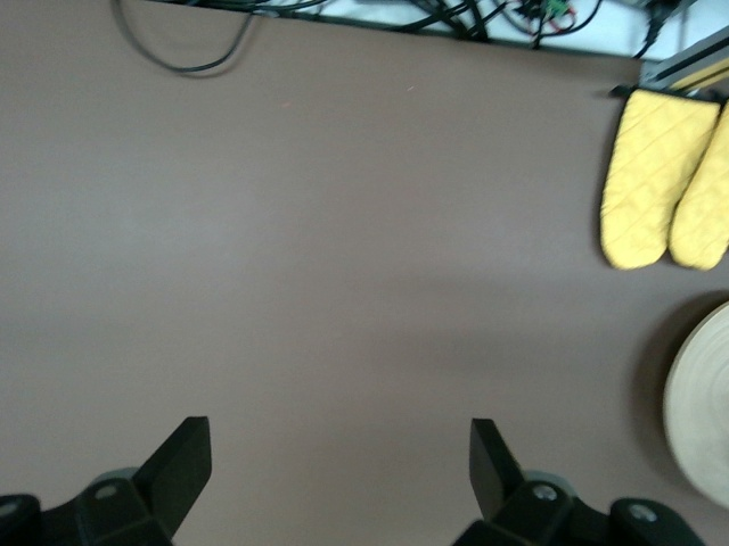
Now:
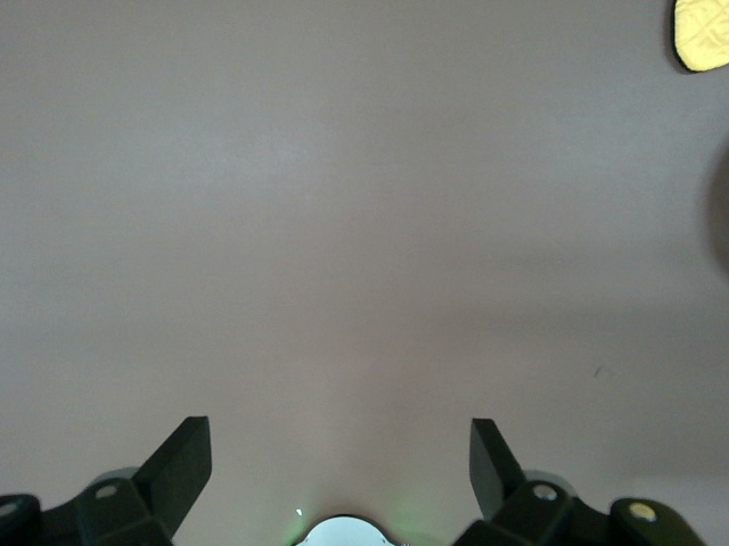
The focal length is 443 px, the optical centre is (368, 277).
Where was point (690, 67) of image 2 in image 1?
[615, 265]
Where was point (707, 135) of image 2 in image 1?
[630, 328]
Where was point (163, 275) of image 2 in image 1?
[22, 442]
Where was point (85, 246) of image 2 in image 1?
out of view
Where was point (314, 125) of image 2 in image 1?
[233, 284]
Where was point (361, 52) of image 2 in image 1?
[293, 213]
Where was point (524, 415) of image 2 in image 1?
out of view
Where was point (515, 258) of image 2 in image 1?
[443, 440]
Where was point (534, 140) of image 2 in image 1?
[468, 319]
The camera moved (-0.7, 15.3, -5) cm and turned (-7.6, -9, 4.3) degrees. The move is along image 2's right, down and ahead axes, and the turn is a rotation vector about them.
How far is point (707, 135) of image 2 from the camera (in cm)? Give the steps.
Same point in image 1: (630, 328)
Lens distortion: small
Corrected for the turn = (630, 328) rotated by (7.6, 9, -4.3) degrees = (734, 247)
Shift in y = 247 - 135 = 112 px
Pixels from centre = 247 - 277 = -30 px
Depth = (focal length * move down - pixels from centre * move ahead) / shift = (443 * 15.3 - (-30) * (-5)) / 112 = (6777.9 - 150) / 112 = 6627.9 / 112 = 59.2 cm
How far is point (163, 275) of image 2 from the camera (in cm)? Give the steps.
Same point in image 1: (22, 442)
Lens distortion: small
Corrected for the turn = (22, 442) rotated by (7.6, 9, -4.3) degrees = (142, 385)
Shift in y = 385 - 275 = 110 px
Pixels from centre = 385 - 277 = 108 px
Depth = (focal length * move down - pixels from centre * move ahead) / shift = (443 * 15.3 - 108 * (-5)) / 110 = (6777.9 - (-540)) / 110 = 7317.9 / 110 = 66.5 cm
